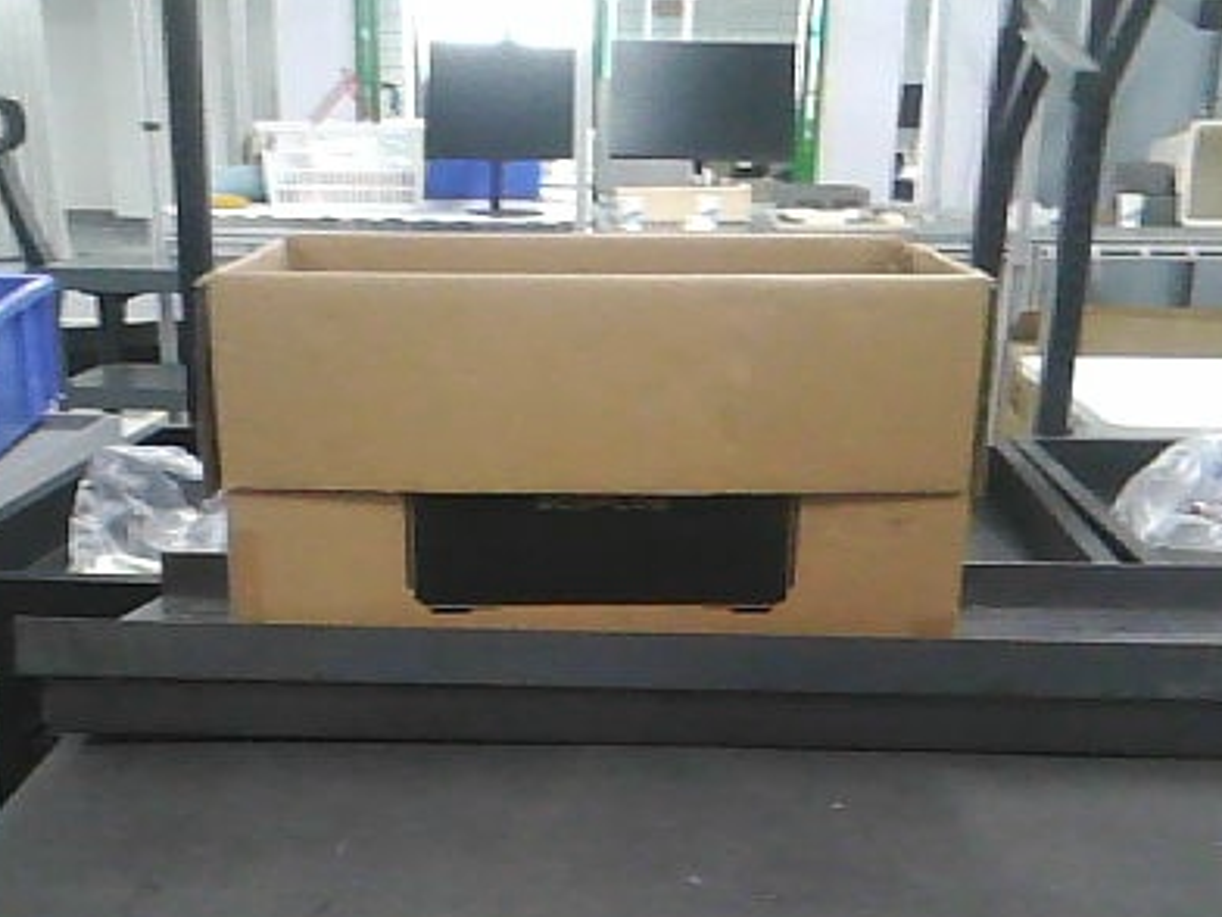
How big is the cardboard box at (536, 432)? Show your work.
Actual span ~ 45.0 cm
Edge pixels: (218, 430), (975, 437)
Apparent span = sqrt((975 - 218)**2 + (437 - 430)**2) = 757 px
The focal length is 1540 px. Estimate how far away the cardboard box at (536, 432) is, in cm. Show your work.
Depth = focal length * actual span / apparent span = 1540 * 45.0 / 757 = 91.5 cm
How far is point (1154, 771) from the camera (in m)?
0.955
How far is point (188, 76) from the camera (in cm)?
184.6
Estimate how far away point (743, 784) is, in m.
0.931
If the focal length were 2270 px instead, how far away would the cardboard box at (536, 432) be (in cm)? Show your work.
Depth = focal length * actual span / apparent span = 2270 * 45.0 / 757 = 134.9 cm
